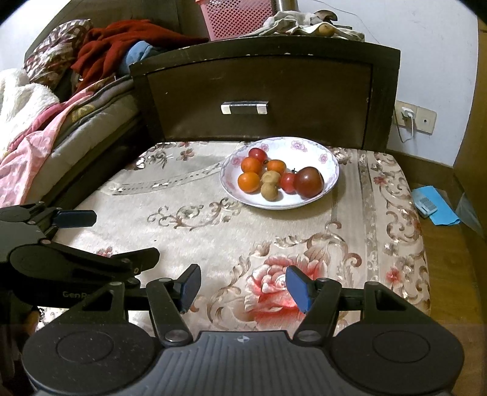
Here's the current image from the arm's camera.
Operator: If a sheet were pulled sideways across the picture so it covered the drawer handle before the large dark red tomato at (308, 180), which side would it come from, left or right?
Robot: left
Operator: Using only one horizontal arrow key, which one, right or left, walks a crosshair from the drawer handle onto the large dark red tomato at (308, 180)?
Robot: right
